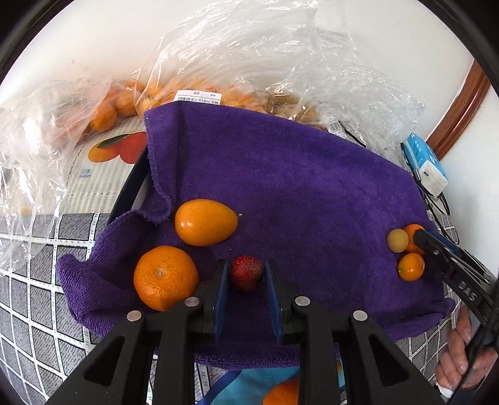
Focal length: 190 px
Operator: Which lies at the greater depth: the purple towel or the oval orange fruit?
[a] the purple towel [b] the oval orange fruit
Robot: [a] the purple towel
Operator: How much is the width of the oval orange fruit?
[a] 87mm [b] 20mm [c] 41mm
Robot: [c] 41mm
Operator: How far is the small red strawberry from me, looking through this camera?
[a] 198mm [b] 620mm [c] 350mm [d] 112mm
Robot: [d] 112mm
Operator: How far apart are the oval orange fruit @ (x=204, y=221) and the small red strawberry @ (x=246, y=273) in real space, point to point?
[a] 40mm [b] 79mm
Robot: [a] 40mm
